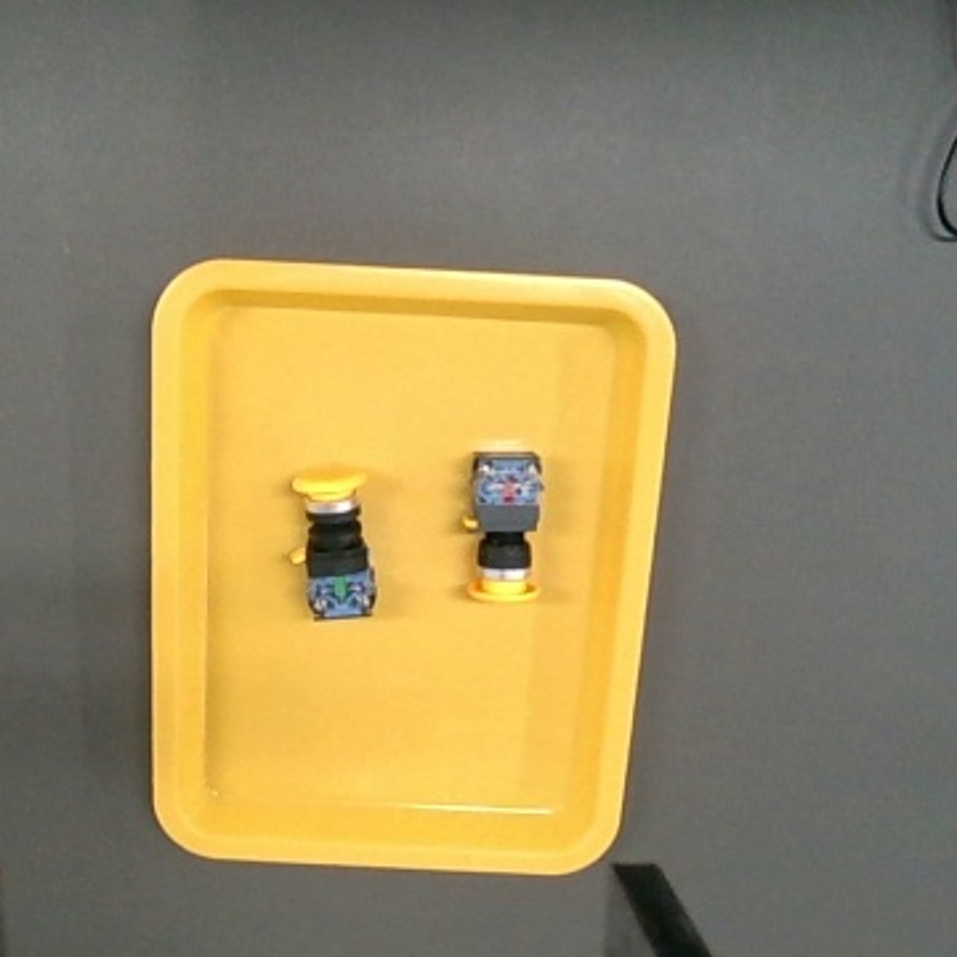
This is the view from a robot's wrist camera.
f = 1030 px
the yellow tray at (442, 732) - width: 263 mm
